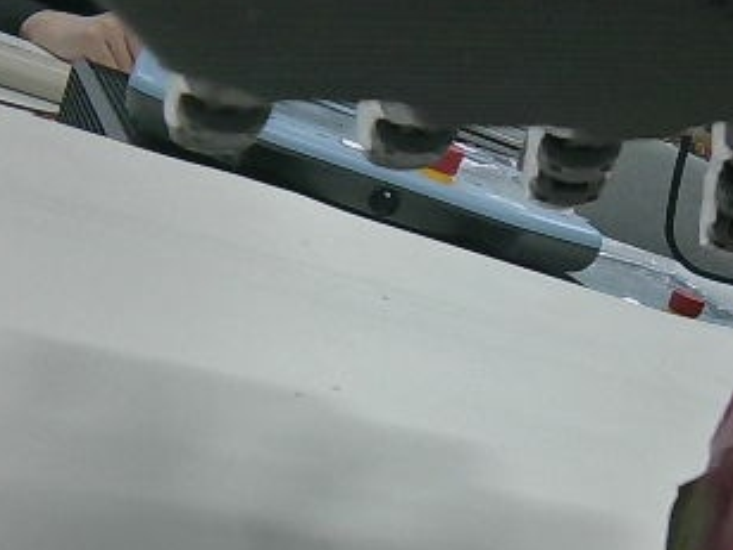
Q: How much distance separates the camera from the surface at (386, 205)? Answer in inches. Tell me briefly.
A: The surface at (386, 205) is at a depth of 25 inches.
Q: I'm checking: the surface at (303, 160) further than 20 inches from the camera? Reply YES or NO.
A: YES
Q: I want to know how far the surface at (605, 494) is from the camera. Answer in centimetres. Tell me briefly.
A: The depth of the surface at (605, 494) is 33 centimetres.
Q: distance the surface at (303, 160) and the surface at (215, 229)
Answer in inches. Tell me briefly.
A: The 3D distance between the surface at (303, 160) and the surface at (215, 229) comes to 8 inches.
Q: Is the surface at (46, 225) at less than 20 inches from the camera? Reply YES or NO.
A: YES
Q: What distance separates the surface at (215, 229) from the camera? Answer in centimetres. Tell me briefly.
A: In this image, the depth of the surface at (215, 229) is roughly 44 centimetres.
